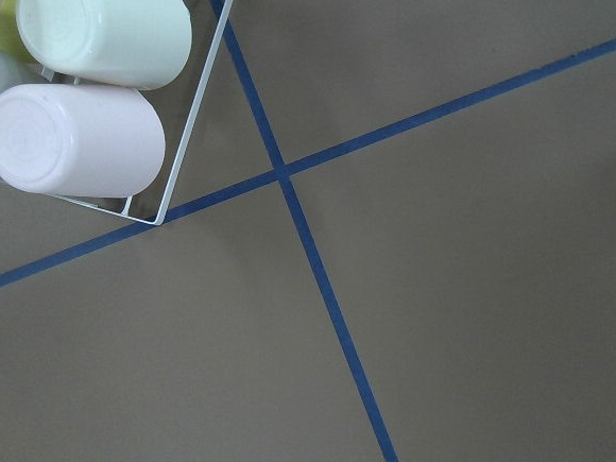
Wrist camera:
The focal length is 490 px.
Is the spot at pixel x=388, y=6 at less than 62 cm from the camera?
yes
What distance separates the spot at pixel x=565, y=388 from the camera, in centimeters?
Looks like 39.5 cm.
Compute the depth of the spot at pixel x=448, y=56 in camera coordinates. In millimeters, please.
It's 417 mm away.
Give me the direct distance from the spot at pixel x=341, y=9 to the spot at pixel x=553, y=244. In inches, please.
10.5 in
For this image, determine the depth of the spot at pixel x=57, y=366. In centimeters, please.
The depth is 41.3 cm.
